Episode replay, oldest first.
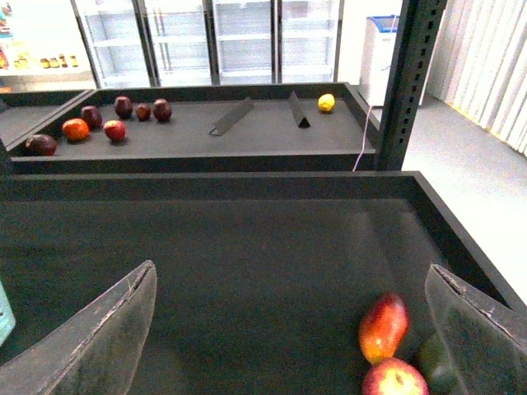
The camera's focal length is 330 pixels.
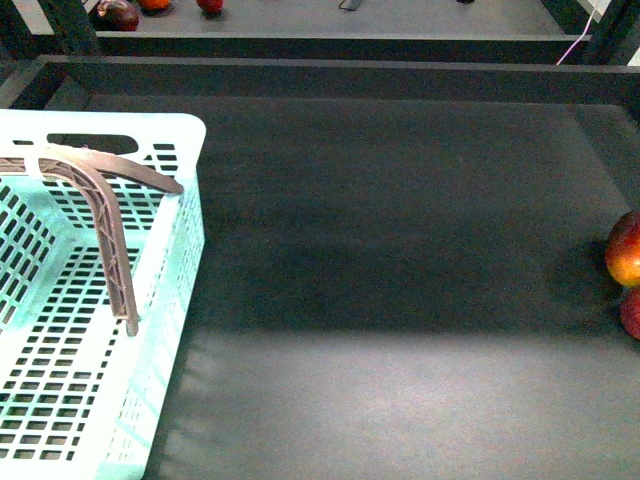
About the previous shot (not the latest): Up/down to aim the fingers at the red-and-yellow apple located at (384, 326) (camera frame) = Down.
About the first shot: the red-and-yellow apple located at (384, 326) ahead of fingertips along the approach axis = 24.4 cm.
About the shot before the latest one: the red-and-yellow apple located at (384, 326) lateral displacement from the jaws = Right 16.6 cm.
